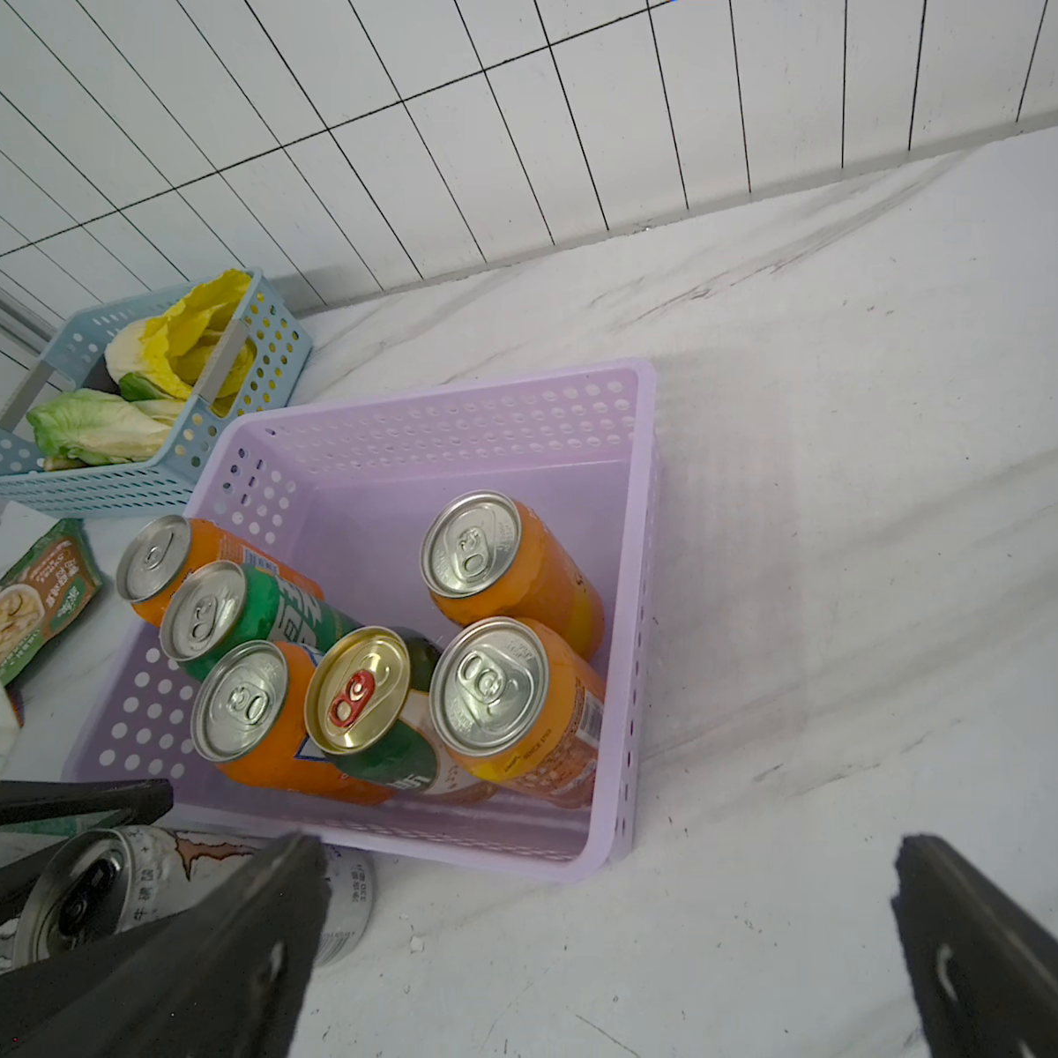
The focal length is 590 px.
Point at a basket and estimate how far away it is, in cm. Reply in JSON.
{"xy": [329, 482], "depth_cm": 49.8}
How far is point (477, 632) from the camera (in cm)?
25.9
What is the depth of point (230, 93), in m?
0.494
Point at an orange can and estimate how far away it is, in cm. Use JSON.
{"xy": [517, 692], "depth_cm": 24.1}
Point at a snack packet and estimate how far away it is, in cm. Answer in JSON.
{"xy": [35, 600], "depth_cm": 54.7}
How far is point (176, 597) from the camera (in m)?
0.329
